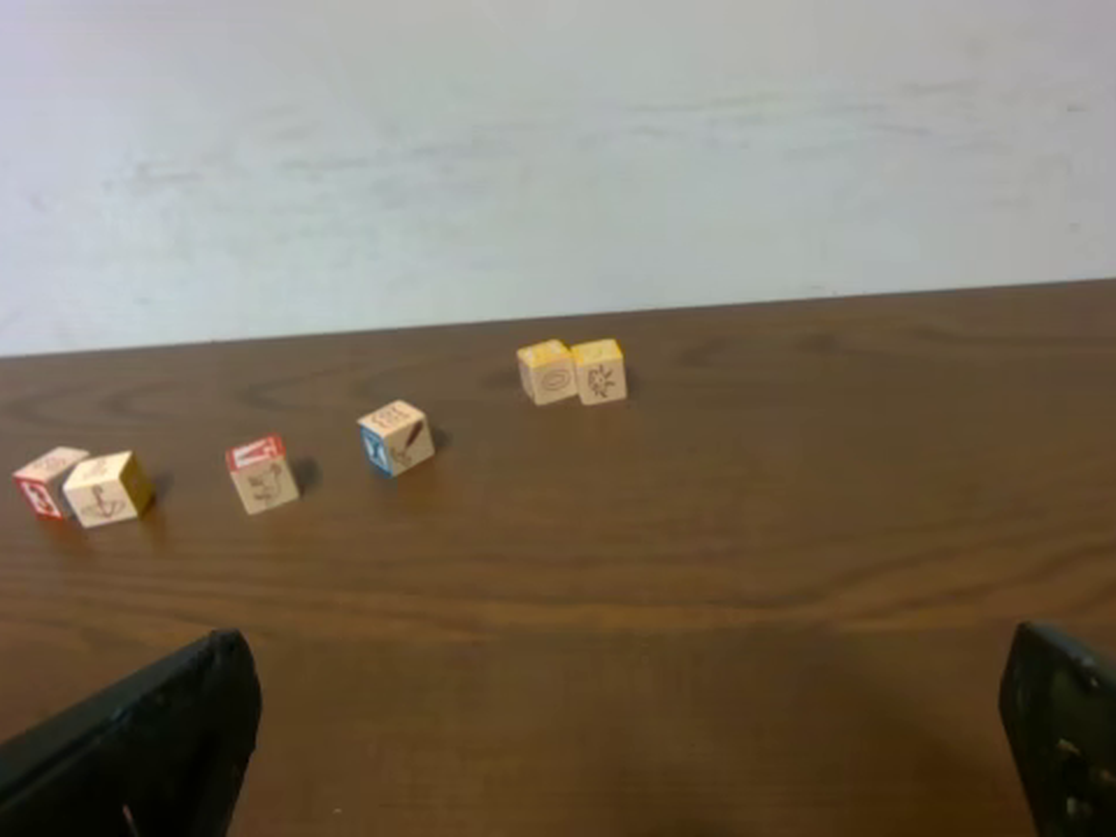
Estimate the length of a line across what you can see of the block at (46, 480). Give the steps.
Physical span ≈ 3.8 cm
Endpoints: (37, 513), (55, 450)
Span in the image = √((55 - 37)² + (513 - 450)²) = 66 px
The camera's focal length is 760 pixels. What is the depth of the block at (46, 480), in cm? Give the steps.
Depth = focal length · physical span / span in the image = 760 · 3.8 / 66 = 43.8 cm
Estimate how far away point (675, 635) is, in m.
0.317
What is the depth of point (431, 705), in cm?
30.0
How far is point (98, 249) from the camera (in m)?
0.620
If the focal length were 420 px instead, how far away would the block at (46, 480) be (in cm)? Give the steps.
Depth = focal length · physical span / span in the image = 420 · 3.8 / 66 = 24.2 cm
